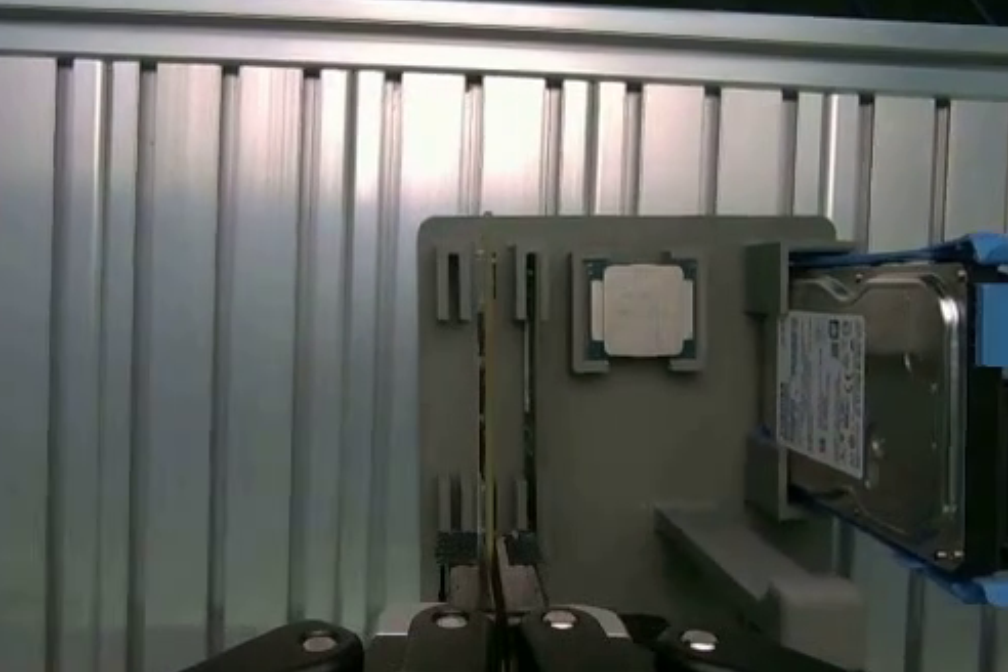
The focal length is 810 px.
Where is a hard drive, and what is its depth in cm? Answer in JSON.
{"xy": [896, 431], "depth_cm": 27.9}
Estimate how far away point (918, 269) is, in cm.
27.0
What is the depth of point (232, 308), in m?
0.394
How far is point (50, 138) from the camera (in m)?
0.390
